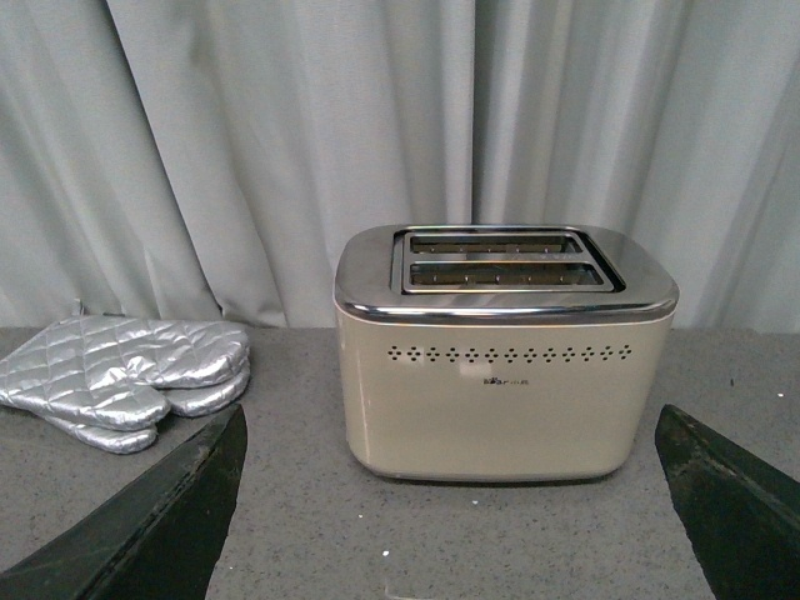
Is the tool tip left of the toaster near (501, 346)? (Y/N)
Y.

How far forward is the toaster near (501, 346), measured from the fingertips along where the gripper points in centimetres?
20.2 centimetres.

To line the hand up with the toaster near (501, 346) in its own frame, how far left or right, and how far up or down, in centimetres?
Right: 6.0 centimetres, down: 12.3 centimetres.

